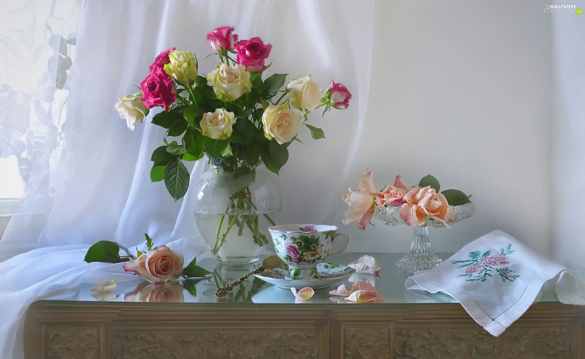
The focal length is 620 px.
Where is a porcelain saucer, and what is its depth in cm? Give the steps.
Position in the image: (323, 281)
Opposite edges: (256, 276), (354, 272)
Size in the image = sqrt((354 - 256)**2 + (276 - 272)**2) = 98 px
Actual size ~ 14.2 cm
Depth = focal length * actual size / size in the image = 620 * 14.2 / 98 = 89.8 cm
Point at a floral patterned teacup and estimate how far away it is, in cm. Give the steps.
Position in the image: (306, 247)
Opposite edges: (275, 250), (349, 242)
Size in the image = sqrt((349 - 275)**2 + (250 - 242)**2) = 74 px
Actual size ~ 10.3 cm
Depth = focal length * actual size / size in the image = 620 * 10.3 / 74 = 86.3 cm
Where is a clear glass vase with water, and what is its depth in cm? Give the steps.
Position in the image: (235, 210)
Opposite edges: (234, 262), (235, 162)
Size in the image = sqrt((235 - 234)**2 + (262 - 162)**2) = 100 px
Actual size ~ 15.9 cm
Depth = focal length * actual size / size in the image = 620 * 15.9 / 100 = 98.6 cm
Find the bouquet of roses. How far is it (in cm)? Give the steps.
Position in the image: (226, 109)
Opposite edges: (122, 117), (350, 96)
Size in the image = sqrt((350 - 122)**2 + (117 - 96)**2) = 229 px
Actual size ~ 34.5 cm
Depth = focal length * actual size / size in the image = 620 * 34.5 / 229 = 93.4 cm
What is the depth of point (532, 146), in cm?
112.5
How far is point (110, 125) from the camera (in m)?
1.080
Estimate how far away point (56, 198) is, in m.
1.062
